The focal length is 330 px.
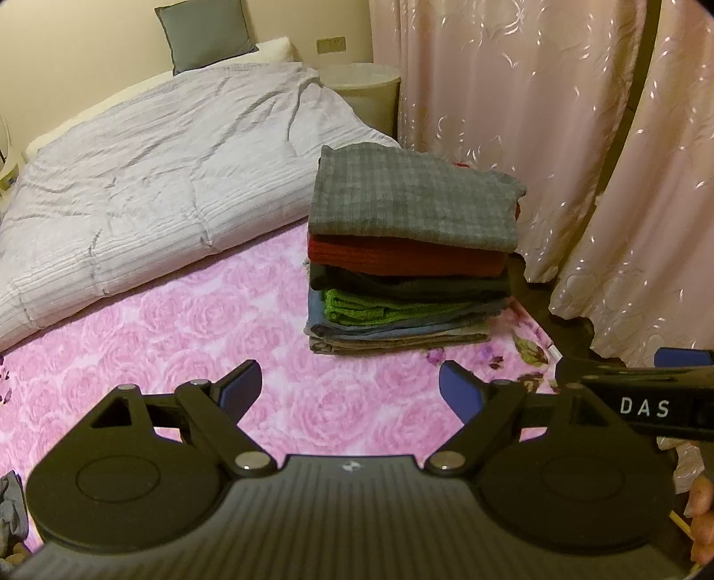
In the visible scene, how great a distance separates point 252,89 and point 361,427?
1085mm

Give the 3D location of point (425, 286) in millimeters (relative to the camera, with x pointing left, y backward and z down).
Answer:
(-96, -424, -5)

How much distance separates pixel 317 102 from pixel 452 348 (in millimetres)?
872

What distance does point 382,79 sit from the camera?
54.08 inches

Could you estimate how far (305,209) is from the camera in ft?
2.38

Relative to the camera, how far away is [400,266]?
0.40 m

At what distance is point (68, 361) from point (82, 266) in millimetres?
223

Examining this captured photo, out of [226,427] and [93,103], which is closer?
[226,427]

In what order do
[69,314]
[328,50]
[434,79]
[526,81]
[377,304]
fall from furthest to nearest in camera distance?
[328,50] > [434,79] > [526,81] > [69,314] > [377,304]

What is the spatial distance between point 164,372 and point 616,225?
1.14 m

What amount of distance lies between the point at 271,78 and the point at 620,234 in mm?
1259

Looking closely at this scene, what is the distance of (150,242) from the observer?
24.81 inches

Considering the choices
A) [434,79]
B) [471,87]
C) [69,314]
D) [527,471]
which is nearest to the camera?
[527,471]

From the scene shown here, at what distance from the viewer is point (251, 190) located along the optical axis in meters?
0.69

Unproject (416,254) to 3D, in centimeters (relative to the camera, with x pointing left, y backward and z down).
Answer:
(-7.7, -38.8, -4.2)

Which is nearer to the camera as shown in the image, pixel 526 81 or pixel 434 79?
pixel 526 81

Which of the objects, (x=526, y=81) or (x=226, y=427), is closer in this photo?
(x=226, y=427)

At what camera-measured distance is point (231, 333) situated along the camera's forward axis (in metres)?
0.59

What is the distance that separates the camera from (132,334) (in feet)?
1.94

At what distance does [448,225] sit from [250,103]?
0.87m

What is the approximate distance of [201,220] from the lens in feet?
2.18

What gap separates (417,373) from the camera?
50.3 centimetres

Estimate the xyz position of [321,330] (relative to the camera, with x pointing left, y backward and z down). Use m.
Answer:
(0.042, -0.479, 0.057)
